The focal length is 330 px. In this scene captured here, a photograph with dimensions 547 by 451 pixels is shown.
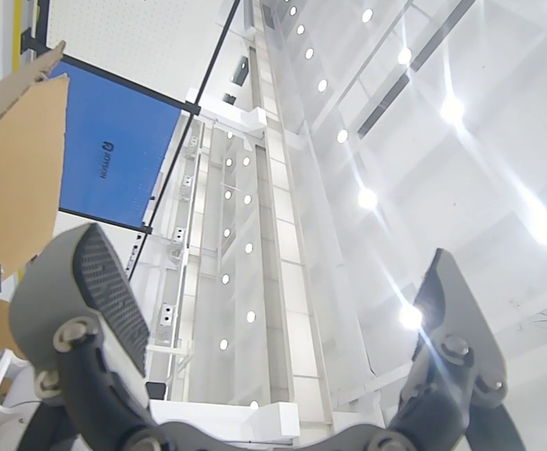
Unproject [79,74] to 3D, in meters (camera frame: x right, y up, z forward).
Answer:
(-1.312, 1.022, 2.190)

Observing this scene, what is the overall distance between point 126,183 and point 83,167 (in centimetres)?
35.9

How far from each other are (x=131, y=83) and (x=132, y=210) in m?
1.26

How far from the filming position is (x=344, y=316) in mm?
5104

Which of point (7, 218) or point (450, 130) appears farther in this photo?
point (450, 130)

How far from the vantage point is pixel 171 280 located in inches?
283.93

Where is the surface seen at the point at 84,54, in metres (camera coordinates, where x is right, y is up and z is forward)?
(-1.256, 1.141, 2.149)

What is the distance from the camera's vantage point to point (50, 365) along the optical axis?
0.08 metres

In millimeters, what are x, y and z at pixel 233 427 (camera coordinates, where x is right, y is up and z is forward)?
(-606, -3098, 4910)

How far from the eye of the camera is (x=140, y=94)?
7.620 feet

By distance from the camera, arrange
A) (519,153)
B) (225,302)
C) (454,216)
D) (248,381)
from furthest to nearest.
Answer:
(225,302) → (248,381) → (454,216) → (519,153)

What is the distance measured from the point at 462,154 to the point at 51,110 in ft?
15.84

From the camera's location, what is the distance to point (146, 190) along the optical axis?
2.99 meters

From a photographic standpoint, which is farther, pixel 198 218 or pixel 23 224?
pixel 198 218

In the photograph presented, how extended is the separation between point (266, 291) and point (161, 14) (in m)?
4.82

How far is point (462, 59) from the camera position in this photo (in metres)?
4.42

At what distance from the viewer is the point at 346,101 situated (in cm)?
622.3

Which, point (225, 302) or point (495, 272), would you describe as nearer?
point (495, 272)

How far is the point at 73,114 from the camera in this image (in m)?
2.38

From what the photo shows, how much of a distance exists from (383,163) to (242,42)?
5312 millimetres

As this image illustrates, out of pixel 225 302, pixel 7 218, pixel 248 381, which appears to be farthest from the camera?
pixel 225 302

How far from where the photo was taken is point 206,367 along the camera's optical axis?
21.282 feet

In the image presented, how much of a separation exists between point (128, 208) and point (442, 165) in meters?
3.98
